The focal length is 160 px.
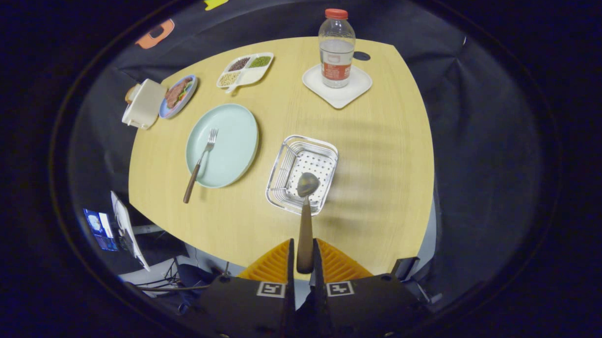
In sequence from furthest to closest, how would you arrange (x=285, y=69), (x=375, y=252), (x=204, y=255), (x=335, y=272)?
(x=204, y=255) > (x=285, y=69) > (x=375, y=252) > (x=335, y=272)

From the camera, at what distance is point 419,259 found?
0.675 ft

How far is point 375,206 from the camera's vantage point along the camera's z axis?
252 mm

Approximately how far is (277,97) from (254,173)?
0.202 m

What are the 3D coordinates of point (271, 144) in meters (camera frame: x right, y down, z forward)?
(-0.058, -0.056, 0.303)

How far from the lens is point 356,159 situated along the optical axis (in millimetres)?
272

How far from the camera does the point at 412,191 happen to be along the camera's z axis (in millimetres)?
244

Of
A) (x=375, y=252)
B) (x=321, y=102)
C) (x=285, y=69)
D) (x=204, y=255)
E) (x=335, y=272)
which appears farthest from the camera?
(x=204, y=255)

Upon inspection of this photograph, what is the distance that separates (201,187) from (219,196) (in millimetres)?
61

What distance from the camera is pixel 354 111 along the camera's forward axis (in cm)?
28.8

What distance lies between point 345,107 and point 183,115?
0.472 meters

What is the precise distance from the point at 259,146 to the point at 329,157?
5.51 inches

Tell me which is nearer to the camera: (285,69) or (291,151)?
(291,151)

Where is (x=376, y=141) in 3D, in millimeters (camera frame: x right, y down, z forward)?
(142, -61, 271)

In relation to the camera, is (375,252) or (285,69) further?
(285,69)

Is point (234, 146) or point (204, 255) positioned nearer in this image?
point (234, 146)

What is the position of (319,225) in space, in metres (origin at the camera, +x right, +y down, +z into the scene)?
(0.032, 0.115, 0.264)

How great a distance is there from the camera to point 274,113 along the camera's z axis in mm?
314

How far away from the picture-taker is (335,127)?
28.9cm

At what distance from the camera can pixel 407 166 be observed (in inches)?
9.97

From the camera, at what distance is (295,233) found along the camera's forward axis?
0.269 meters

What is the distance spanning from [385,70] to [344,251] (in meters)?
0.505

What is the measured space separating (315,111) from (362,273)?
0.311 metres
